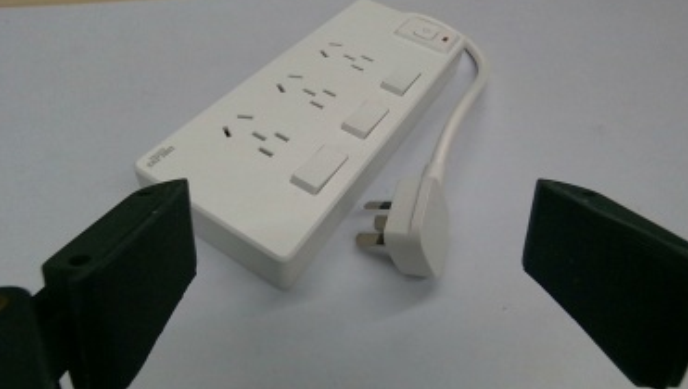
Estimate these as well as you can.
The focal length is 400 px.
Question: How far back from the lens is pixel x=340, y=143?
Answer: 7.9 in

Question: How much further from the lens than pixel x=510, y=338 is the power strip @ x=306, y=132?
Answer: 1.2 in

Question: Depth-wise, which is further back, pixel x=125, y=223 or pixel x=614, y=152?
Answer: pixel x=614, y=152

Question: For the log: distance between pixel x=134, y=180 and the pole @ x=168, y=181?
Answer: I can't tell, because I don't see any pole.

